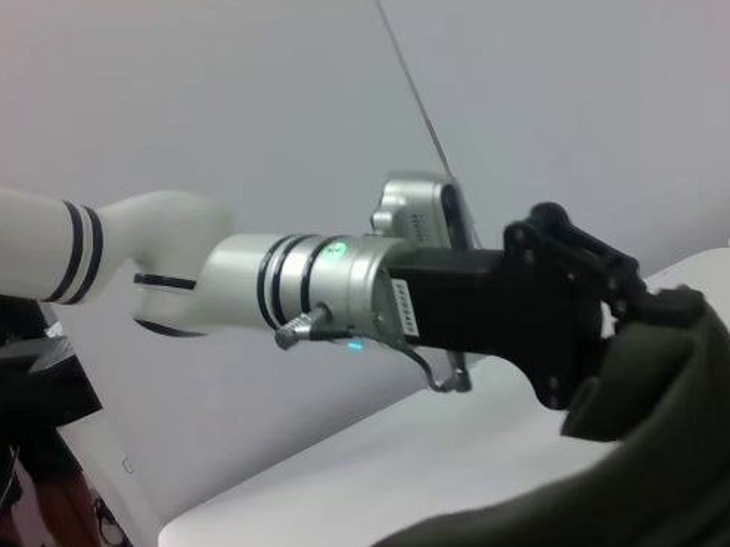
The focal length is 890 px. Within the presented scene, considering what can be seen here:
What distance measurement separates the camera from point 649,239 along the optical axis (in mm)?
980

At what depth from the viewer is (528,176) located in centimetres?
95.2

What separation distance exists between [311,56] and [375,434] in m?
0.375

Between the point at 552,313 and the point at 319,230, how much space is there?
517mm

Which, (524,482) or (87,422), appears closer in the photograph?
(524,482)

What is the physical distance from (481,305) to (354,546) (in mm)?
256

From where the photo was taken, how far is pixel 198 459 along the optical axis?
865 millimetres

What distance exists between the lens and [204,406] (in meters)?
0.869

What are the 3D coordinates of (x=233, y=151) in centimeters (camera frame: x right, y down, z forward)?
(-13.0, -12.1, 87.9)

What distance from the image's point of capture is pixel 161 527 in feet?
2.783

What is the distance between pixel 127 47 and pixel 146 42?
0.019 metres

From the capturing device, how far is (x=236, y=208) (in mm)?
885

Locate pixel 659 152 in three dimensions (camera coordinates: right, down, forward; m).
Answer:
(0.319, -0.131, 0.969)

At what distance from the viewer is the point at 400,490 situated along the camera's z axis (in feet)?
2.211

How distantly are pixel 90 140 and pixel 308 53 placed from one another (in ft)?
0.747

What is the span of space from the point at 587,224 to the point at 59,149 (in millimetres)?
545

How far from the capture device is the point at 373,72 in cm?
90.6

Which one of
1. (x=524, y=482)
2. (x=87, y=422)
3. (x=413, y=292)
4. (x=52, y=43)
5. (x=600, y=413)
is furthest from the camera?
(x=87, y=422)

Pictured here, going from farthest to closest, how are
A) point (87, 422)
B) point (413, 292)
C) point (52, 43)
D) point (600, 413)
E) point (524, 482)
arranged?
1. point (87, 422)
2. point (52, 43)
3. point (524, 482)
4. point (413, 292)
5. point (600, 413)

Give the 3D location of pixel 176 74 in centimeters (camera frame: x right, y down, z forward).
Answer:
(-18.1, -19.1, 85.6)

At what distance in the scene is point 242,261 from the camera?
56.2 centimetres

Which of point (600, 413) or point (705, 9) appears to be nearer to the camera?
point (600, 413)

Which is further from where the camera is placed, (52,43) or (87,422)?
(87,422)
